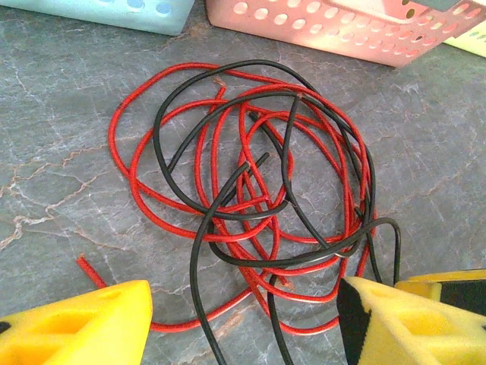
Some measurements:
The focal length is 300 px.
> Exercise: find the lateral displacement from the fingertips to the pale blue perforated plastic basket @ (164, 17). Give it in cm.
4.5 left
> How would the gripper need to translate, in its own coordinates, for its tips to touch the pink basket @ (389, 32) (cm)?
10.8 right, 7.7 up, 18.1 forward
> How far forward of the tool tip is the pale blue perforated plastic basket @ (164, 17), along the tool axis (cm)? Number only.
11.9
